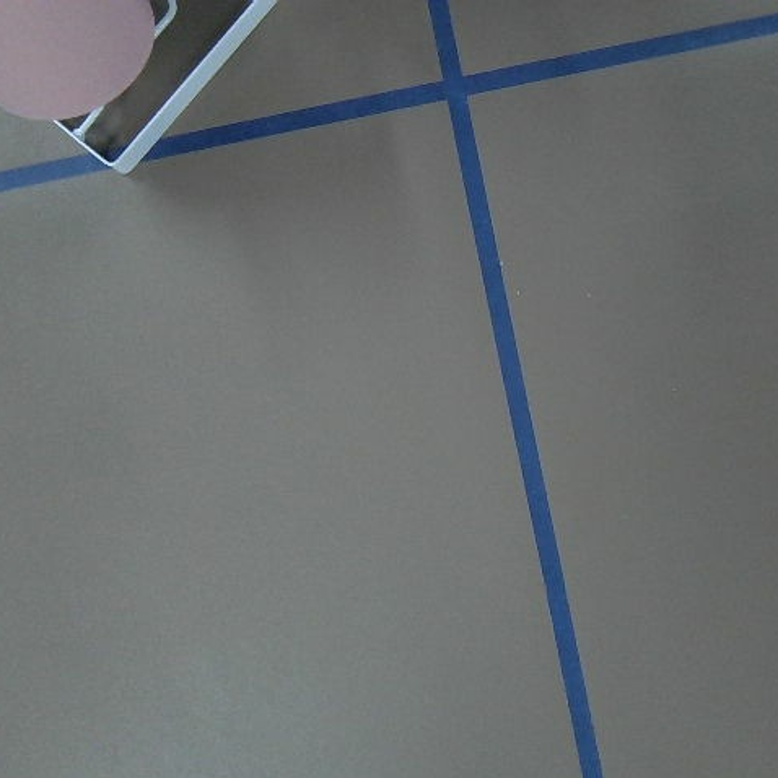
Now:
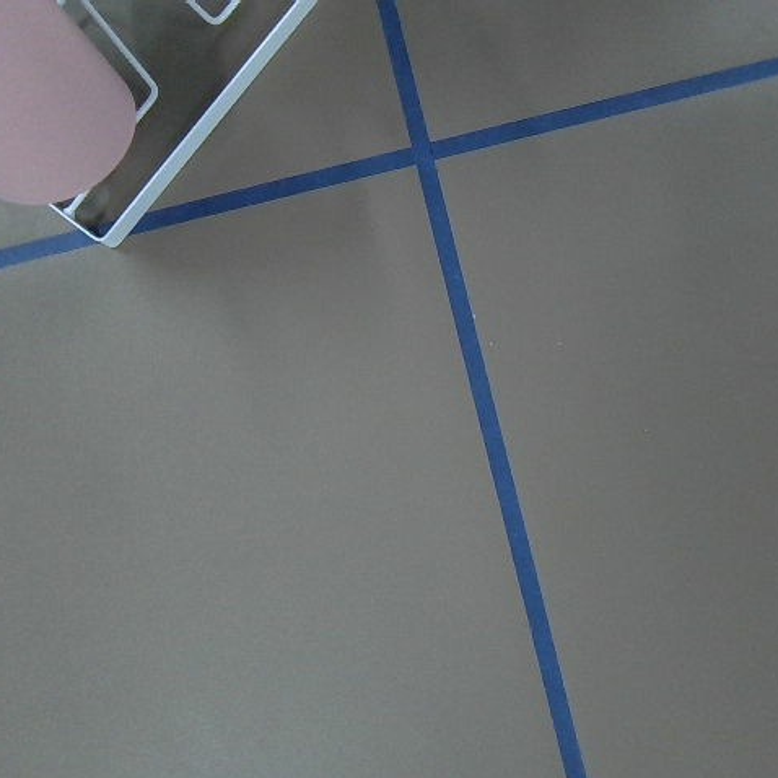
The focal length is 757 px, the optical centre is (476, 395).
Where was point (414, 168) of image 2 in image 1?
[444, 103]
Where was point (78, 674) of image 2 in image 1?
[78, 616]
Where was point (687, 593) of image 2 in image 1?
[709, 559]
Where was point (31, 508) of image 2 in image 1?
[32, 443]
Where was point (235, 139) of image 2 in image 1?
[257, 63]
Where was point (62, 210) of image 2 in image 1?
[72, 131]
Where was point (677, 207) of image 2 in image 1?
[720, 157]
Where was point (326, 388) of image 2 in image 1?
[344, 331]
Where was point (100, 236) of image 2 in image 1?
[110, 161]
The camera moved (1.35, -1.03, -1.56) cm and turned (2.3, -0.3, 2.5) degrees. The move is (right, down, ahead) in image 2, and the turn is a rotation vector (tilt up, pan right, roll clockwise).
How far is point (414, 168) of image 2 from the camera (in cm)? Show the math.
Same point in image 1: (444, 103)
Lens distortion: small
With the camera's turn undone = (444, 103) rotated by (-2.3, 0.3, -2.5) degrees = (437, 139)
Parallax in y = 139 - 168 = -29 px
Pixels from centre = 139 - 395 = -256 px
Depth = (focal length * move down - pixels from centre * move ahead) / parallax = (757 * (-1.03) - (-256) * (-1.56)) / (-29) = (-779.71 - 399.36) / (-29) = -1179.07 / (-29) = 40.7 cm
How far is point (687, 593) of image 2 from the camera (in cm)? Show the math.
Same point in image 1: (709, 559)
Lens distortion: small
With the camera's turn undone = (709, 559) rotated by (-2.3, 0.3, -2.5) degrees = (723, 581)
Parallax in x = 723 - 687 = 36 px
Pixels from centre = 723 - 476 = 247 px
Depth = (focal length * move right - pixels from centre * move ahead) / parallax = (757 * 1.35 - 247 * (-1.56)) / 36 = (1021.95 - (-385.32)) / 36 = 1407.27 / 36 = 39.1 cm
